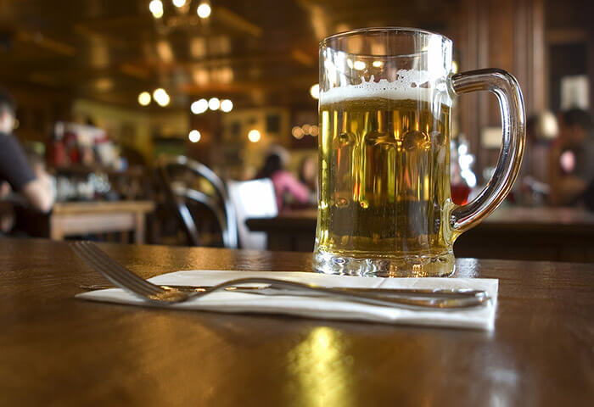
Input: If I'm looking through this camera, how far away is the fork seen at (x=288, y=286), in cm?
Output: 39 centimeters
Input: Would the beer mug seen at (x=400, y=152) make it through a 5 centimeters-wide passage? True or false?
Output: False
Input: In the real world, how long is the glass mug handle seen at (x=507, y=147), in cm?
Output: 9 centimeters
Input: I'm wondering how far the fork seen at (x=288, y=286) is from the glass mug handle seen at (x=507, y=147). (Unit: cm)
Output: 20 centimeters
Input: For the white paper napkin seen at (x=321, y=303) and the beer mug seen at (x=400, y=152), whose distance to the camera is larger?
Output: The beer mug
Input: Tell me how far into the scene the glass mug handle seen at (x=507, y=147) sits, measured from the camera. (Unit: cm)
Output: 52 centimeters
